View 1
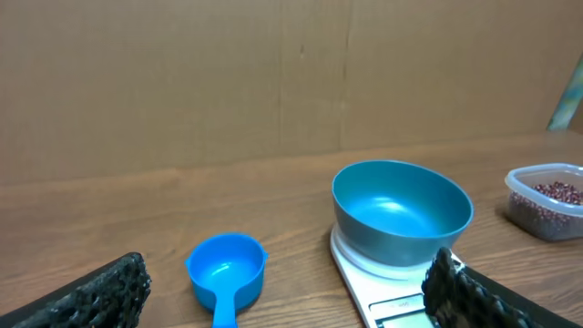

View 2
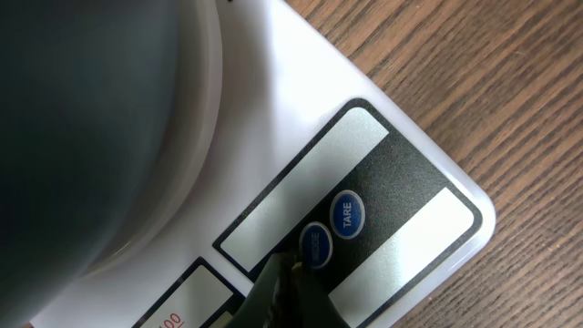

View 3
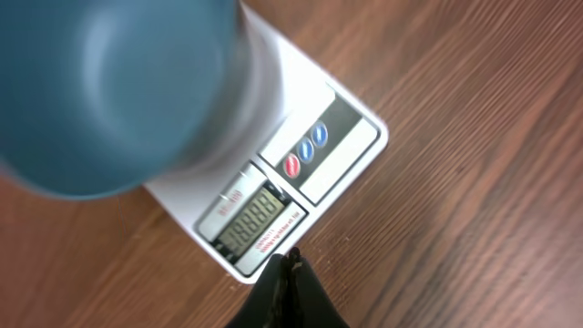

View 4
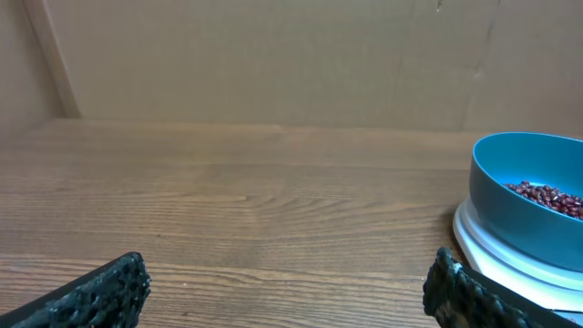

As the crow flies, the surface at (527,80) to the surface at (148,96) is 0.754 m.
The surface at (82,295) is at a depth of 0.067 m.
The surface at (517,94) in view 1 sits 0.790 m from the camera.
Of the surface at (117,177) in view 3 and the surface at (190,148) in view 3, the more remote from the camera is the surface at (117,177) in view 3.
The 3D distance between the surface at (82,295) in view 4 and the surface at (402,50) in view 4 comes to 0.591 m.
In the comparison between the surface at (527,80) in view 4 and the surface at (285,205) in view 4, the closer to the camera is the surface at (285,205) in view 4.
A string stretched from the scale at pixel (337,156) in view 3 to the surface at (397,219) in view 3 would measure 0.062 m.
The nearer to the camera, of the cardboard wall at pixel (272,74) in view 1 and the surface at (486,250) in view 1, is the surface at (486,250) in view 1.
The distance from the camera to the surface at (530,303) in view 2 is 0.103 m.
